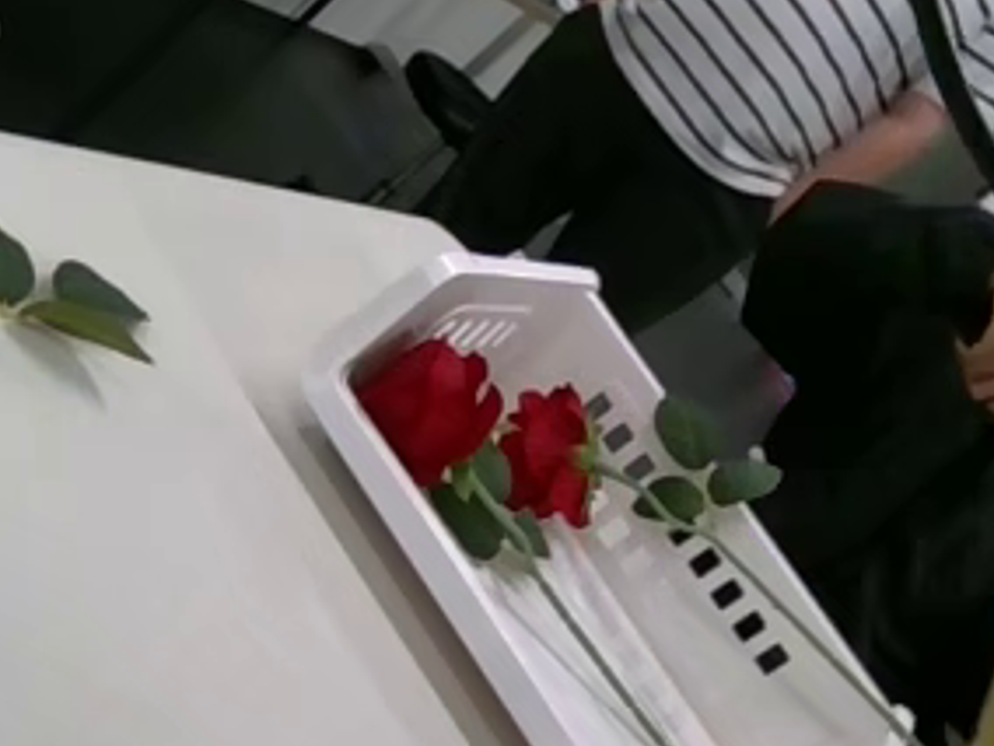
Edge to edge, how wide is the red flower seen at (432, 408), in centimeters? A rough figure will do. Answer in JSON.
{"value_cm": 7}
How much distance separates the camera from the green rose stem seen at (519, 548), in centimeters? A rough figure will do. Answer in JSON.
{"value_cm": 77}
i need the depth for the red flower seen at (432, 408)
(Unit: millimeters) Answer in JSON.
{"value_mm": 722}
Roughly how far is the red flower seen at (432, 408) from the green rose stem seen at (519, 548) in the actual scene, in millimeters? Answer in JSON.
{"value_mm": 103}
